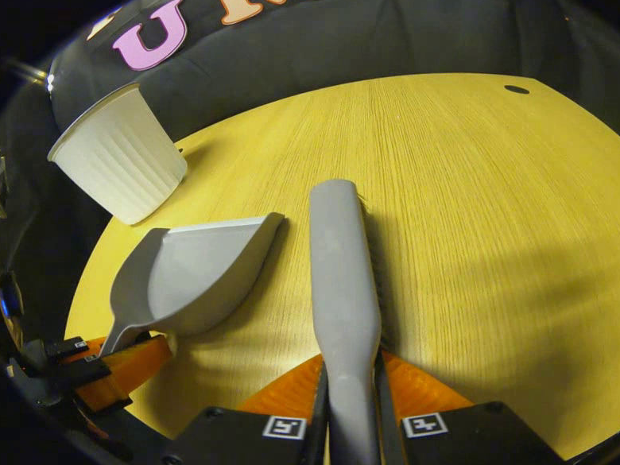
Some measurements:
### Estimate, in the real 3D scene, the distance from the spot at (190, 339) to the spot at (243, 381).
6.9 cm.

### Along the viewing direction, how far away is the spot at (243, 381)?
14.5 cm.

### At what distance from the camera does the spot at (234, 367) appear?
15.5 cm.

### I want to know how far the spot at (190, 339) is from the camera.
18.3 cm.

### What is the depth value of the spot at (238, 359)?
15.8 cm.

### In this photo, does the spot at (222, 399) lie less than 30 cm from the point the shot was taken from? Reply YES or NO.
YES.

